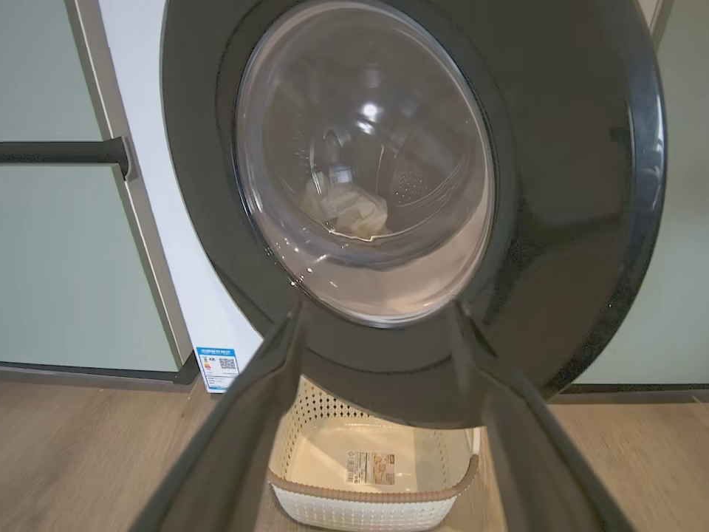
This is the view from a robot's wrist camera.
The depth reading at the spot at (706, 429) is six hundred forty millimetres.
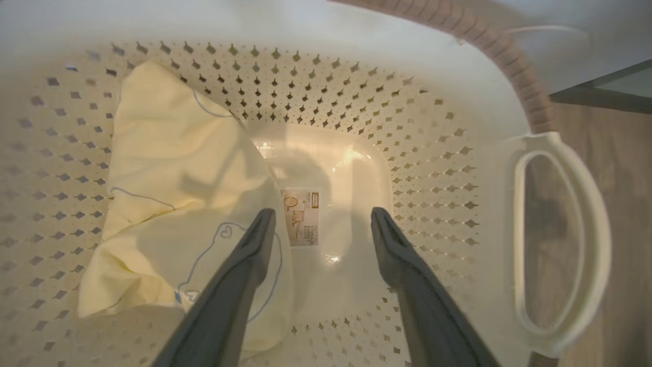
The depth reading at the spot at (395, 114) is one hundred sixty-eight millimetres.
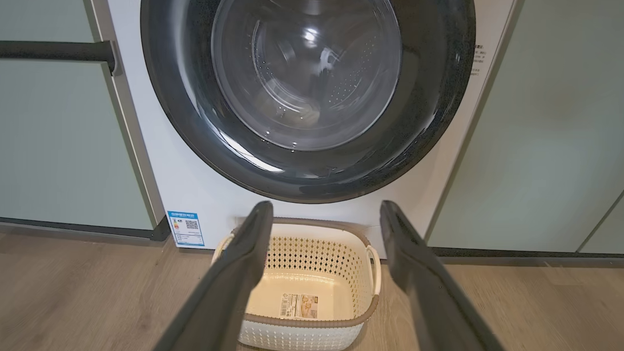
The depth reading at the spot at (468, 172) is five hundred thirty-five millimetres.
